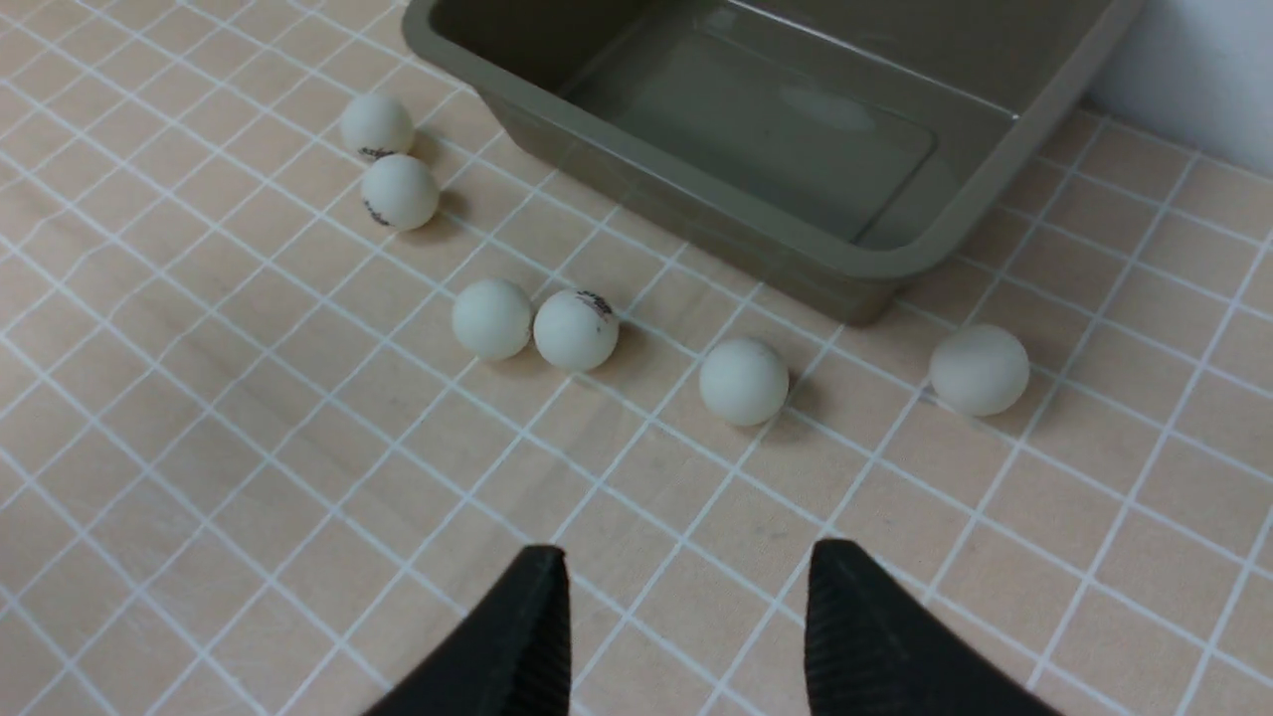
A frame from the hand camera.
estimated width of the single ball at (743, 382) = 0.04 meters.
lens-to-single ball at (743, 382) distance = 0.39 meters.
